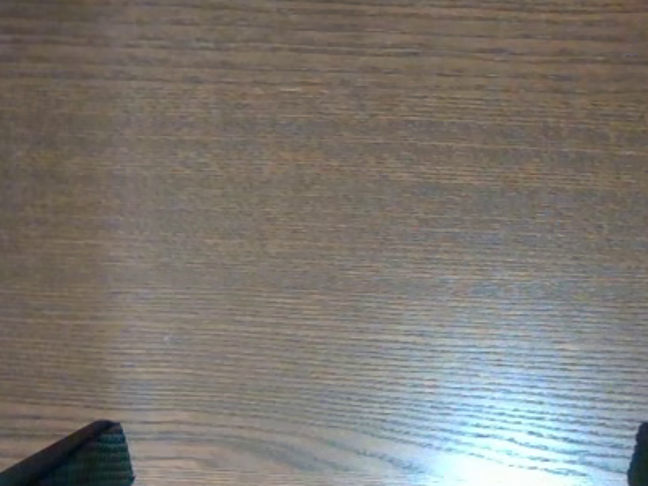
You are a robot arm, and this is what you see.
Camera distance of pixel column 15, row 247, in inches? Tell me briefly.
Roughly 9 inches.
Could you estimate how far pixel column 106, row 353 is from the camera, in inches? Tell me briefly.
The camera is 10 inches from pixel column 106, row 353.
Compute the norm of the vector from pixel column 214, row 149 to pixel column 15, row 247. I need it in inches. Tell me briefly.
About 4 inches.
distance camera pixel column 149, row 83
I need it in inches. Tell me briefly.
9 inches from the camera.
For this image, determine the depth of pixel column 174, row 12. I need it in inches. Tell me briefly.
Estimated at 8 inches.
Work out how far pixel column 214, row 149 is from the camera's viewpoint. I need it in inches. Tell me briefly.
I'd say 9 inches.
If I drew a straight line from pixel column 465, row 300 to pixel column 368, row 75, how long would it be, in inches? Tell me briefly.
That's roughly 4 inches.
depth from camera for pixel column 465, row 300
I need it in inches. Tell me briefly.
9 inches or so.
